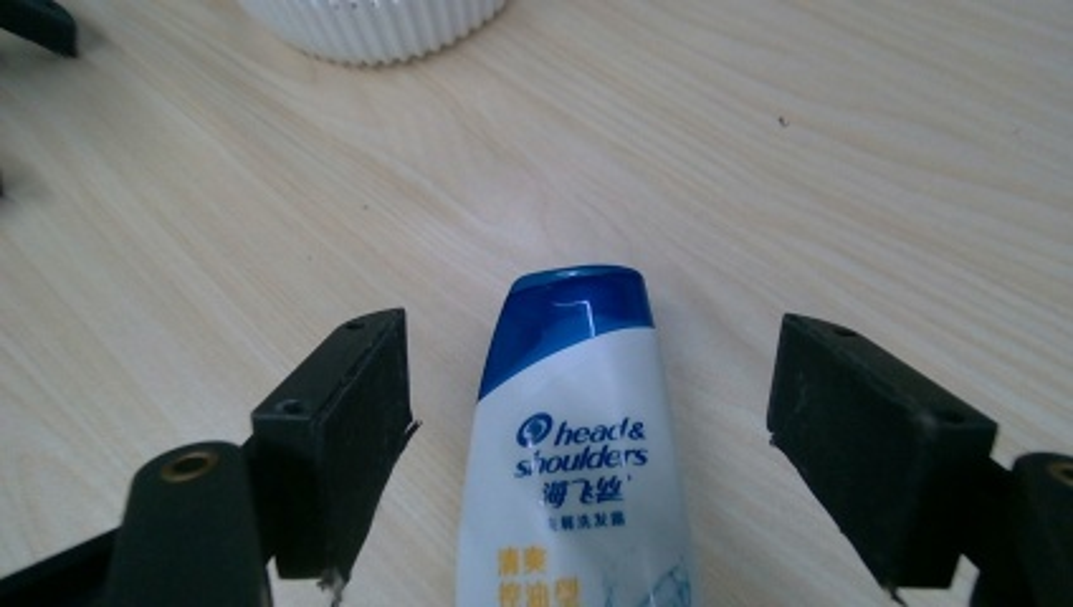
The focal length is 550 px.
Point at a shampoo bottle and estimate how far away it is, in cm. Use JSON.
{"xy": [575, 443], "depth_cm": 13.8}
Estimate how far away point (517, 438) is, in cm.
14.2
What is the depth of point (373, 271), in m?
0.20
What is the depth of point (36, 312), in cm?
20.4
